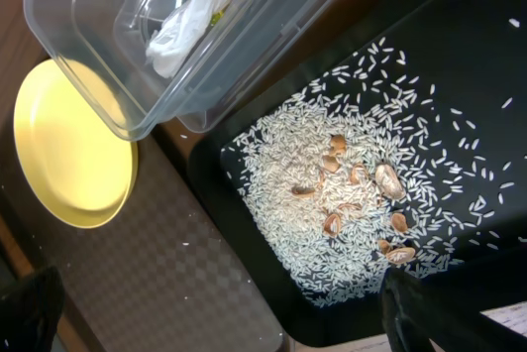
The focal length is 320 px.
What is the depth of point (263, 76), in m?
0.25
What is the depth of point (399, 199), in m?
0.23
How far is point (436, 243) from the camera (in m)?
0.23
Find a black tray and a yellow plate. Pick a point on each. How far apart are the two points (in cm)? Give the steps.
Black tray: at (480, 68), depth ≈ 19.3 cm
Yellow plate: at (77, 162), depth ≈ 37.3 cm
Offset in the image plane ≈ 32.6 cm
Depth offset = 37.3 − 19.3 = 18.0 cm
Distance = √(offset in the image plane² + depth offset²) = √(32.6² + 18.0²) = 37.2 cm
